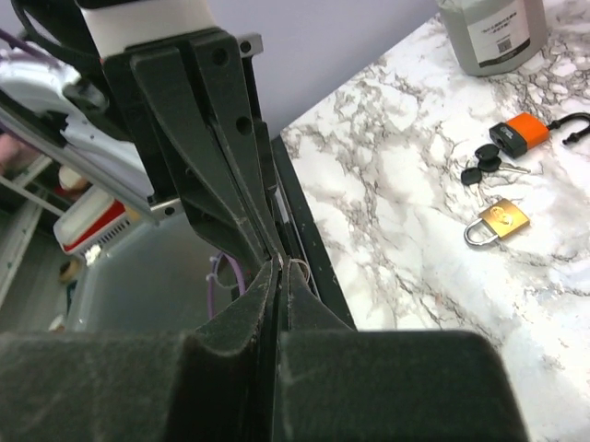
1. I'm wondering whether the small brass padlock at [502, 218] is less wide than 2.1 inches.
a) Yes
b) No
a
2. From where this photo was taken, how far away is the small brass padlock at [502, 218]?
a) 9 inches
b) 14 inches
c) 23 inches
b
3. Please report the distance between the lens and the orange-and-black padlock at [523, 133].
a) 27 inches
b) 15 inches
b
